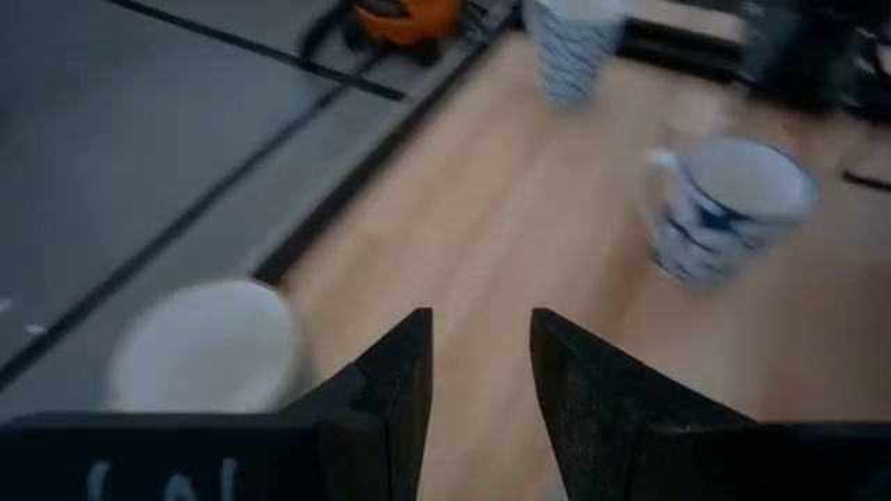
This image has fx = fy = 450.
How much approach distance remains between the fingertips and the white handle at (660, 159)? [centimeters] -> 25.4 cm along the approach axis.
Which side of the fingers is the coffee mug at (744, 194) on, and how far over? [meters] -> It comes to 0.194 m right.
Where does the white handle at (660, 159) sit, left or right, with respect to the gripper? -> right
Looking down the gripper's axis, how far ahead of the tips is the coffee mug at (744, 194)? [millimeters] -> That'd be 211 mm.
